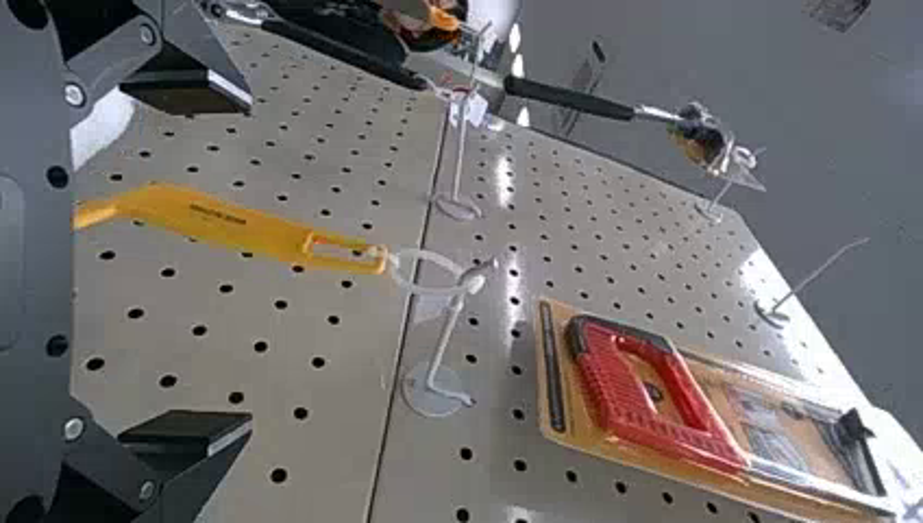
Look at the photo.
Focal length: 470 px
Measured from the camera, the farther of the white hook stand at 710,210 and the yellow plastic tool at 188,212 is the white hook stand.
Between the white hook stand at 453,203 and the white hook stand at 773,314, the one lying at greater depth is the white hook stand at 773,314.
